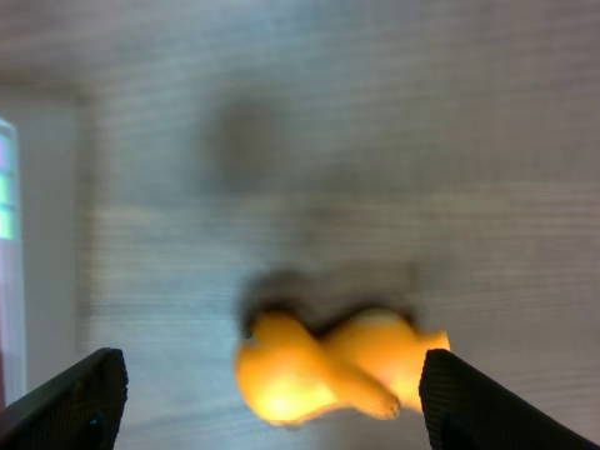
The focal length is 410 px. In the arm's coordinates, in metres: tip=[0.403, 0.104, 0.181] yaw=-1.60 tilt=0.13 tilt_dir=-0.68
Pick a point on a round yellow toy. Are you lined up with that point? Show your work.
Round yellow toy: pixel (308, 375)
Spot straight below the gripper: (245, 189)
Offset right in the image ≈ 0.036 m
Offset up in the image ≈ -0.105 m
Image right, in the arm's axes = (cos(yaw), sin(yaw)) = (cos(-1.60), sin(-1.60)) = (-0.029, -1.000)
Image up, in the arm's axes = (-sin(yaw), cos(yaw)) = (1.000, -0.029)
Move = offset right × image right + offset up × image up = 0.036 × (-0.029, -1.000) + (-0.105) × (1.000, -0.029) = (-0.106, -0.033) m
Target = tip + move = (0.403, 0.104) + (-0.106, -0.033) = (0.297, 0.071) m
Length of the move = √((-0.106)² + (-0.033)²) = 0.111 m
Lined up (within 0.02 m)? 0.111 ≥ 0.02, so no
